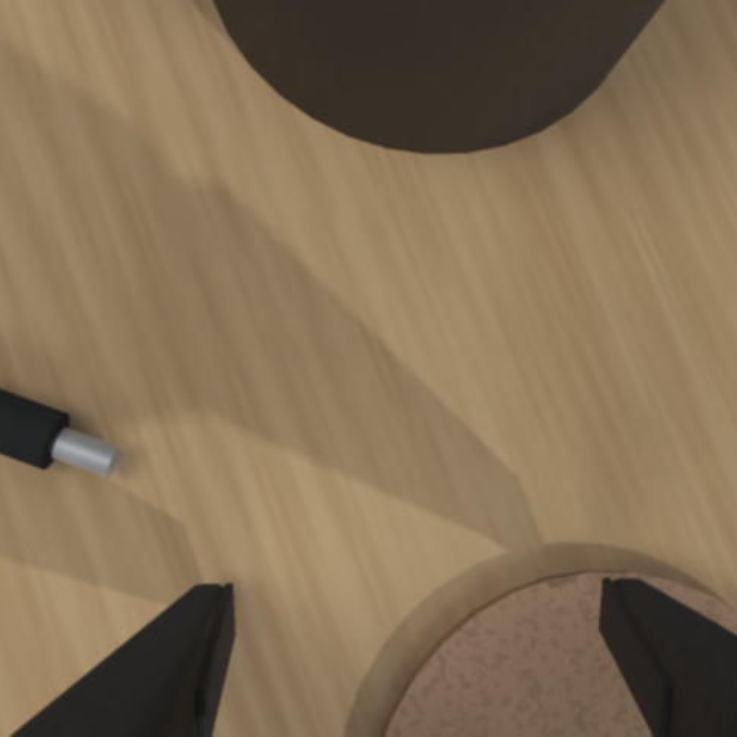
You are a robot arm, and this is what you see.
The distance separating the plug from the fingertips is 2.9 inches.
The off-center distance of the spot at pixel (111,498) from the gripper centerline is 2.1 inches to the left.
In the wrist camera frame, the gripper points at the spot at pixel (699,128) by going up.
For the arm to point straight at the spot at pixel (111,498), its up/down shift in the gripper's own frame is 0.6 inches up.
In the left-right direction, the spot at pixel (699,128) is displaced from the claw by 2.3 inches to the right.
